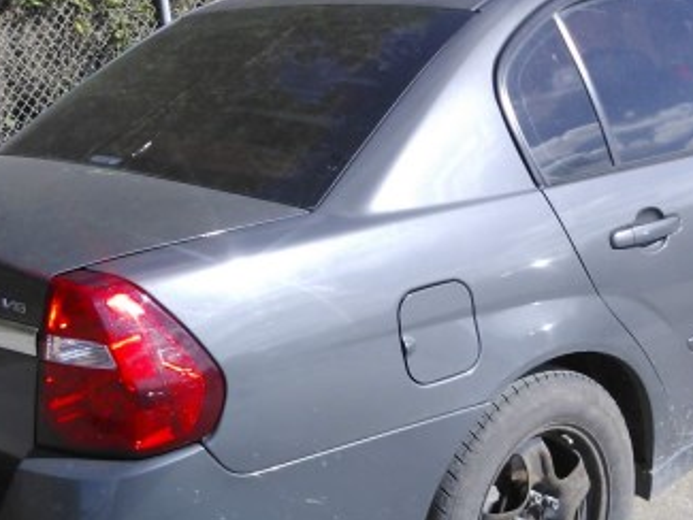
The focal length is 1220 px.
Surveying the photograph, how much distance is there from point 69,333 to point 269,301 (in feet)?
1.26

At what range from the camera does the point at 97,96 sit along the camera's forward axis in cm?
356

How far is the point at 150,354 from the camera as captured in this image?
2303 millimetres

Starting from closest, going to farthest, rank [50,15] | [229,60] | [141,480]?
1. [141,480]
2. [229,60]
3. [50,15]

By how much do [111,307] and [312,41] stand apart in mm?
1176

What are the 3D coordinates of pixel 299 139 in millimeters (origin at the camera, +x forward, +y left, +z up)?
(2853, 106, 275)

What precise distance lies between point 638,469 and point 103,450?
5.29 ft

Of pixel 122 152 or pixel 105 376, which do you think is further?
pixel 122 152

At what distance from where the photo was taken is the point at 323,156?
276cm

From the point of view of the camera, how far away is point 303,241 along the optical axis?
2.51m

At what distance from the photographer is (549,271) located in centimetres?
284

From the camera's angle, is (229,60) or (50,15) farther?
(50,15)

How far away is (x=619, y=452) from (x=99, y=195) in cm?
143

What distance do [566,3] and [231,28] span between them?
0.94 metres

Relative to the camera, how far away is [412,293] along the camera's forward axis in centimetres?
259

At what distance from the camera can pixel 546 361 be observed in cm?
285

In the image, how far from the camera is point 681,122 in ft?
11.1

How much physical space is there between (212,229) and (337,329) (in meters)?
0.33

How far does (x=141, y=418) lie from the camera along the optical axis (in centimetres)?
229

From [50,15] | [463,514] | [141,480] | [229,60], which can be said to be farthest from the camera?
[50,15]

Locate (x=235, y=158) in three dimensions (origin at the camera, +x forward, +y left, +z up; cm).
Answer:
(288, 26, 23)

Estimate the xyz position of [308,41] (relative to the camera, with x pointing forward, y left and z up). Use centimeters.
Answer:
(322, 10, 56)

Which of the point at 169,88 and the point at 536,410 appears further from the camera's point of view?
the point at 169,88
